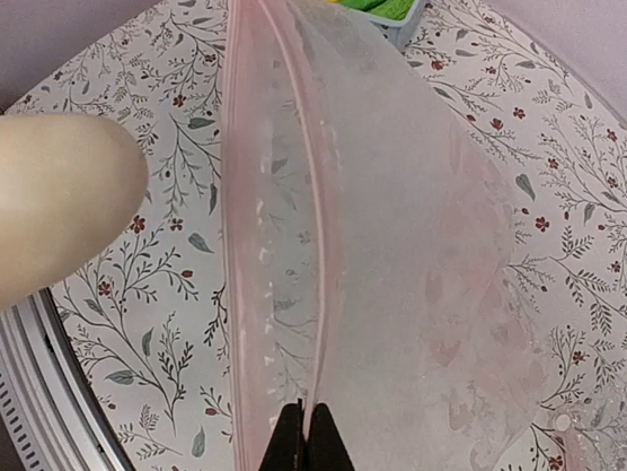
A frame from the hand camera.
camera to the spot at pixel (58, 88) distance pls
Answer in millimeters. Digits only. 462
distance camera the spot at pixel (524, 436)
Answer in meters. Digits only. 0.289
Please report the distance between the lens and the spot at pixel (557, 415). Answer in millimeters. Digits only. 292
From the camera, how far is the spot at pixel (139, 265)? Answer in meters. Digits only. 0.363
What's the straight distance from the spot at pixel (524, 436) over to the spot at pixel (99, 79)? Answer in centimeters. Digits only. 66.9
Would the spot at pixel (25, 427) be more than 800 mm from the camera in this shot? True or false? False
